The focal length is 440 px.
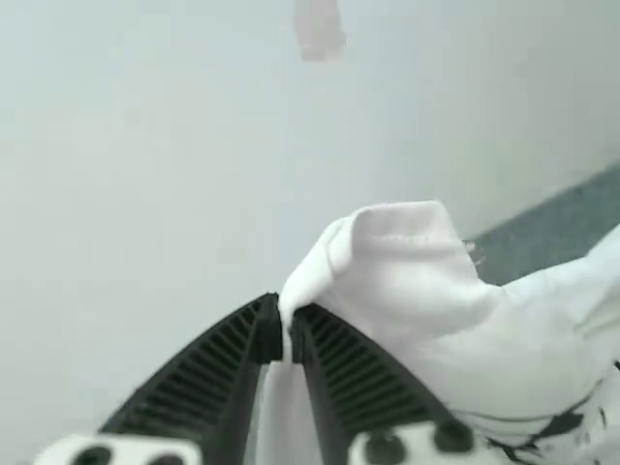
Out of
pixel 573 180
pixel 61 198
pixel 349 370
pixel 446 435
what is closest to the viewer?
pixel 446 435

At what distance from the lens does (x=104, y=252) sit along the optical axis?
532 mm

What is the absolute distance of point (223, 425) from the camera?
83mm

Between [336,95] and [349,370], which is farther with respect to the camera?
[336,95]

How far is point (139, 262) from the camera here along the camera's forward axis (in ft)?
1.799

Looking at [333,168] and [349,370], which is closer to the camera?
[349,370]

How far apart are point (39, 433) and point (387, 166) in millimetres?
603

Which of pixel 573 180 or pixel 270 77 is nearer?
pixel 270 77

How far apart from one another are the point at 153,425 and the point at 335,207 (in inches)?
20.69

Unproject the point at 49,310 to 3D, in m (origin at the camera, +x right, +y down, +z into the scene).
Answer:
(-0.318, 0.096, 0.541)

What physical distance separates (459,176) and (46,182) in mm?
532

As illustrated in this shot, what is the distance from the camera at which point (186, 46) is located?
0.480 metres

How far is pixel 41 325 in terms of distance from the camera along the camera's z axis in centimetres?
54.5

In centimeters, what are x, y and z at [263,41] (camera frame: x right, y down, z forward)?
(-5.0, -21.7, 49.7)

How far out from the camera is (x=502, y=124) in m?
0.620

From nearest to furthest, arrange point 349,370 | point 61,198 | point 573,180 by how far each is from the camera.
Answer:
point 349,370 < point 61,198 < point 573,180

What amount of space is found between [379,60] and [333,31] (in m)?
0.067

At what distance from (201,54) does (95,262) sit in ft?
0.905

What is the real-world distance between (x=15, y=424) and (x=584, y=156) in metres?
0.911

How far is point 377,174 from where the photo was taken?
23.50 inches

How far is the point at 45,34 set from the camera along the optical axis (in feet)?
1.467

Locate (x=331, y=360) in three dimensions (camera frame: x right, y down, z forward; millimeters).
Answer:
(6, 30, 103)

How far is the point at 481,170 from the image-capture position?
640mm
